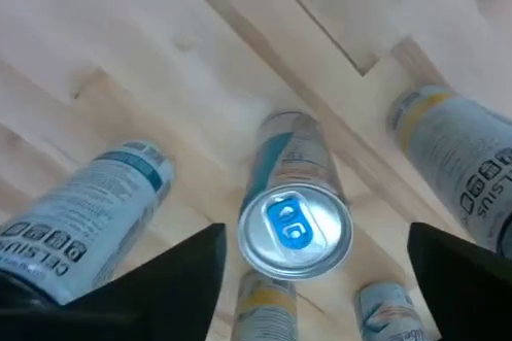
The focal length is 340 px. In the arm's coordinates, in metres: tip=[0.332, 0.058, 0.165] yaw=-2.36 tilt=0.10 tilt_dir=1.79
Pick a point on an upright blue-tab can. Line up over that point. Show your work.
Upright blue-tab can: at (294, 236)
Going straight down, the gripper lands at: (322, 180)
Error right in the image ≈ -0.013 m
Error up in the image ≈ -0.023 m
Image right, in the arm's axes = (cos(yaw), sin(yaw)) = (cos(-2.36), sin(-2.36)) = (-0.710, -0.704)
Image up, in the arm's axes = (-sin(yaw), cos(yaw)) = (0.704, -0.710)
Move = error right · image right + error up · image up = -0.013 · (-0.710, -0.704) + (-0.023) · (0.704, -0.710) = (-0.007, 0.025) m
New position = tip + move = (0.332, 0.058) + (-0.007, 0.025) = (0.325, 0.083) m
Length of the move = √((-0.007)² + 0.025²) = 0.026 m
Lined up before moving (within 0.02 m)? 0.026 ≥ 0.02, so no
